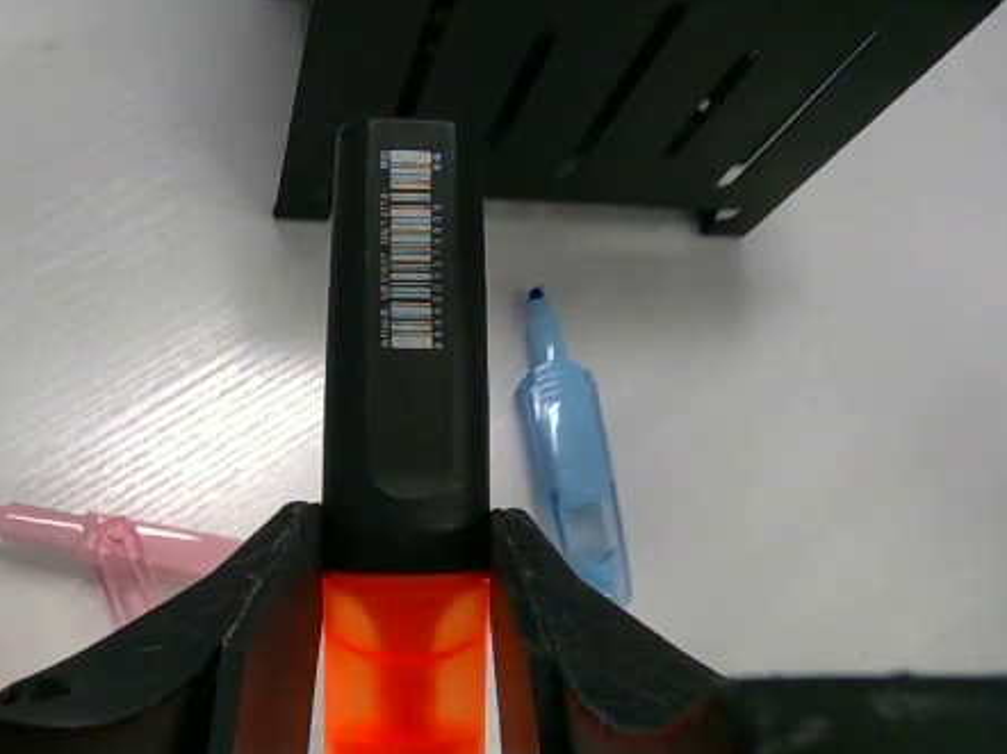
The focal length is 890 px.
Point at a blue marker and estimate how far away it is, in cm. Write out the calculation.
Pixel: (559, 404)
Edges: (531, 456), (604, 441)
Apparent span = sqrt((604 - 531)**2 + (456 - 441)**2) = 75 px
Real span ~ 2.5 cm
Depth = focal length * real span / apparent span = 890 * 2.5 / 75 = 29.7 cm
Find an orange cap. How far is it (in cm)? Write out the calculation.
Pixel: (402, 632)
Edges: (326, 675), (484, 675)
Apparent span = 484 - 326 = 158 px
Real span ~ 2.5 cm
Depth = focal length * real span / apparent span = 890 * 2.5 / 158 = 14.1 cm
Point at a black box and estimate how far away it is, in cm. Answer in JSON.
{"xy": [650, 37], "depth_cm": 24.1}
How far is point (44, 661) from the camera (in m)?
0.24
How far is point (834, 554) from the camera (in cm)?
32.3
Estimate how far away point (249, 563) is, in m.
0.11
